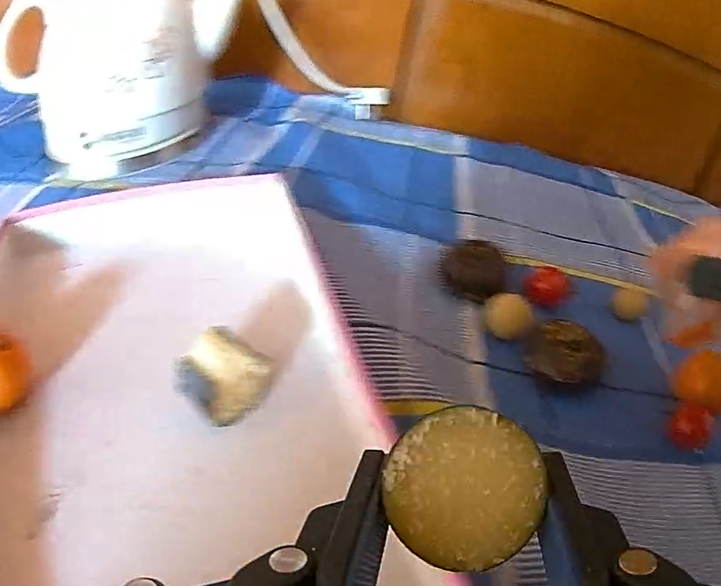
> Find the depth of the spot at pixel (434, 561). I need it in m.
~0.093 metres.
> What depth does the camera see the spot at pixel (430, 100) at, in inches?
~20.4 inches.
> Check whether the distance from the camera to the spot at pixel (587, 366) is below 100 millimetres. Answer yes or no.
No.
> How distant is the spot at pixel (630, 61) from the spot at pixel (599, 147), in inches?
~4.4 inches.
